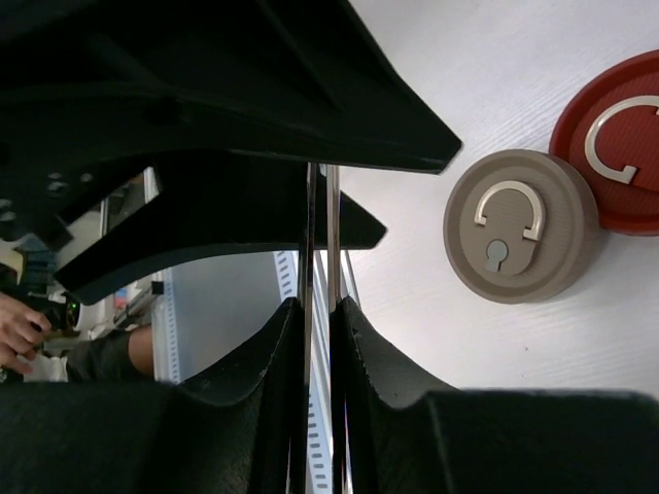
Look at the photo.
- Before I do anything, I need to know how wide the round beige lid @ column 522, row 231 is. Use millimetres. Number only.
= 115
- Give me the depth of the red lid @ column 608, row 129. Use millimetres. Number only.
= 266
